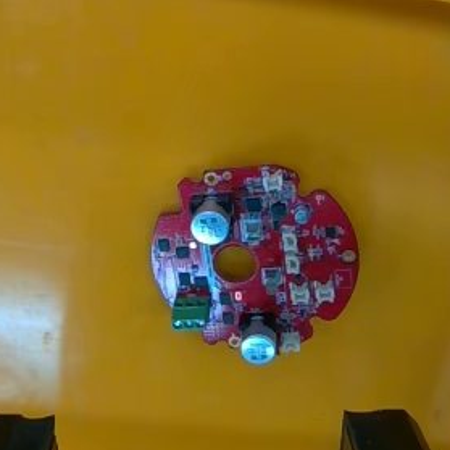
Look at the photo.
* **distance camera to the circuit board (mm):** 277
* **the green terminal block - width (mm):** 16
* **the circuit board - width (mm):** 92
